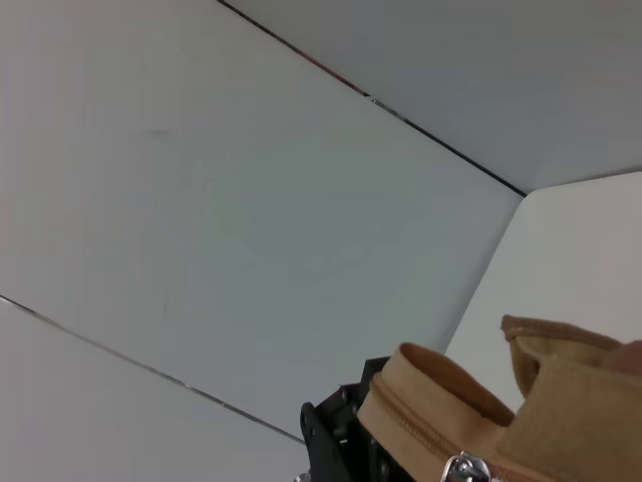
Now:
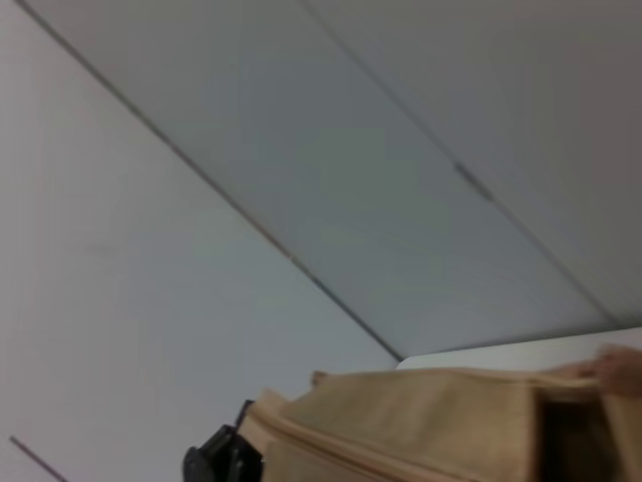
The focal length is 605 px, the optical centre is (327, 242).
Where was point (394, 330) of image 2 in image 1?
[513, 165]
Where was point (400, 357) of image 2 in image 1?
[523, 193]
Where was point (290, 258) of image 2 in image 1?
[370, 102]
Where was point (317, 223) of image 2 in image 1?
[402, 53]
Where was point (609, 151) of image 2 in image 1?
out of view
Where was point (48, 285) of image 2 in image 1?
[108, 192]
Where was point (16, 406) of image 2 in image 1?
[115, 326]
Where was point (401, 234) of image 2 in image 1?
[525, 47]
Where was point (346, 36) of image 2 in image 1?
out of view
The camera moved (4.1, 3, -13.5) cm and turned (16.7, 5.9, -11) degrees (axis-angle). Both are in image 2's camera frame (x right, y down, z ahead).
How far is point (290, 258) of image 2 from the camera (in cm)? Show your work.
In image 1: (370, 102)
Lens distortion: small
Corrected for the turn = (370, 102) rotated by (-16.7, -5.9, 11) degrees = (316, 285)
Disparity in y = 285 − 258 = 27 px
Pixels from centre = 285 − 242 = 43 px
Depth = (focal length × move down − pixels from centre × move ahead) ÷ disparity = (605 × 3 − 43 × (-13.5)) ÷ 27 = (1815 − (-580.5)) ÷ 27 = 2395.5 ÷ 27 = 88.7 cm
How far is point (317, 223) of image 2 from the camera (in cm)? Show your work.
In image 1: (402, 53)
Lens distortion: small
Corrected for the turn = (402, 53) rotated by (-16.7, -5.9, 11) degrees = (354, 246)
Disparity in x = 354 − 317 = 37 px
Pixels from centre = 354 − 327 = 27 px
Depth = (focal length × move right − pixels from centre × move ahead) ÷ disparity = (605 × 4.1 − 27 × (-13.5)) ÷ 37 = (2480.5 − (-364.5)) ÷ 37 = 2845 ÷ 37 = 76.9 cm
